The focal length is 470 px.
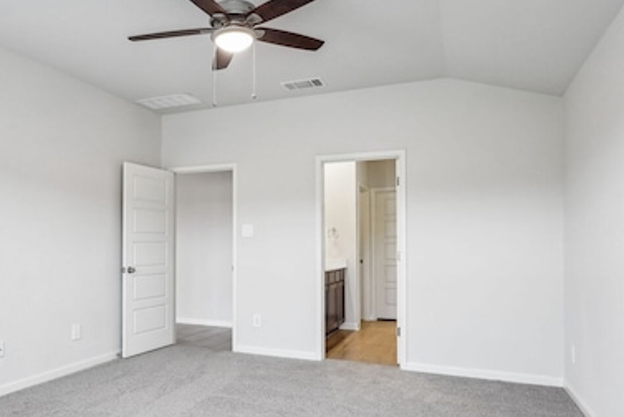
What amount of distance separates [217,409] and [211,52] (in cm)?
270

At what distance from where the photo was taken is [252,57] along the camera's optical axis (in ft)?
12.7

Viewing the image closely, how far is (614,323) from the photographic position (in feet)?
9.31

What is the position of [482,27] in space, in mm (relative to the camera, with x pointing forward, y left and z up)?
(3366, -1052, 1141)

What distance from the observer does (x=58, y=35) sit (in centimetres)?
327

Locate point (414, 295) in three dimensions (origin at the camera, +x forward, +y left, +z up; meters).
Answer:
(4.50, -0.91, -0.82)

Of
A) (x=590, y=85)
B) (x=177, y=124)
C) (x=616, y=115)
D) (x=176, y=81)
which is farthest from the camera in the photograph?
(x=177, y=124)

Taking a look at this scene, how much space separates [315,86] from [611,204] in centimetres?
264

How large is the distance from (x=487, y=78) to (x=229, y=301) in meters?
4.31

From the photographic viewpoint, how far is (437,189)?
4.57 metres

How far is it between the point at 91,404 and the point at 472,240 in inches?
136

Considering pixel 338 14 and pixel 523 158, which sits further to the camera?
pixel 523 158

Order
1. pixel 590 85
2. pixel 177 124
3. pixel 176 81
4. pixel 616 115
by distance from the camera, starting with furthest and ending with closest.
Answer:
pixel 177 124
pixel 176 81
pixel 590 85
pixel 616 115

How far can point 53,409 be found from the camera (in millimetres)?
2940

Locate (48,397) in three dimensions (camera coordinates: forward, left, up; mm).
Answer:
(3159, 1984, -1427)

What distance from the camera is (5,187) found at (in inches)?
132

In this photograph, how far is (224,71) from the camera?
4105 mm

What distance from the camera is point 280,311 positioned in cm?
486

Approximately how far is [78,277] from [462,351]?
3553 millimetres

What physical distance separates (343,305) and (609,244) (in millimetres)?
4011

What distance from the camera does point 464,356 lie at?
435cm

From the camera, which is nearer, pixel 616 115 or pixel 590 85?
pixel 616 115

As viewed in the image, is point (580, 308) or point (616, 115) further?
point (580, 308)
